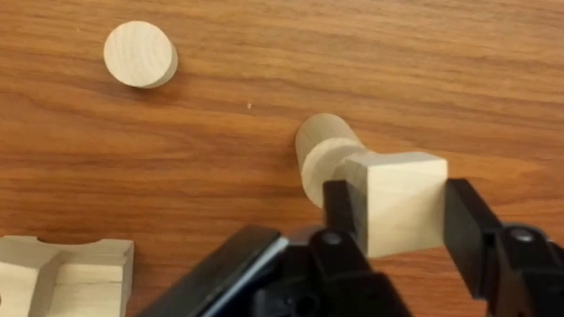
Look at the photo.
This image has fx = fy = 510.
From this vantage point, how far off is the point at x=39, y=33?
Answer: Maybe 257 mm.
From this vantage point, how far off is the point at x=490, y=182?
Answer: Maybe 284 mm.
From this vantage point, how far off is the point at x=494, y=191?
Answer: Maybe 285 mm.
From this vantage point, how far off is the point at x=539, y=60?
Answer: Maybe 279 mm.
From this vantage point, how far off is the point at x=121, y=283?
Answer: Maybe 224 mm.
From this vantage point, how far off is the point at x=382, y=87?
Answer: Maybe 273 mm.
